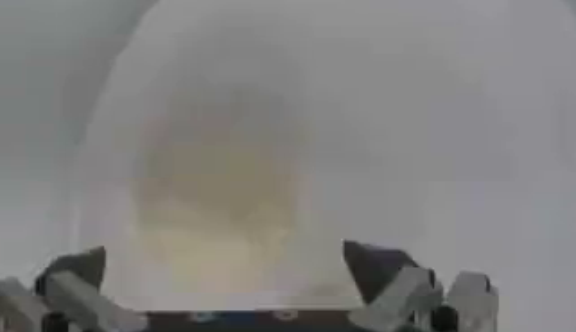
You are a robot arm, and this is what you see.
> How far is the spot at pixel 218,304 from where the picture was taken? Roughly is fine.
About 12 inches.
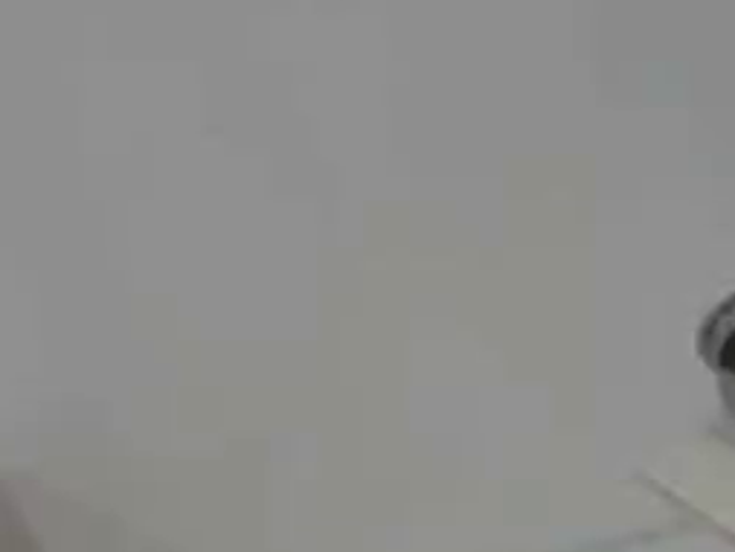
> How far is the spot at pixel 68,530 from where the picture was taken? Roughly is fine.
About 28 inches.
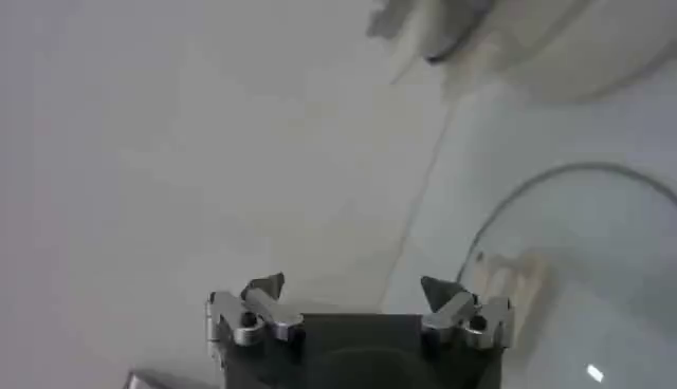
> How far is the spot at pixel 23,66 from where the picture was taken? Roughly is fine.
About 24 inches.
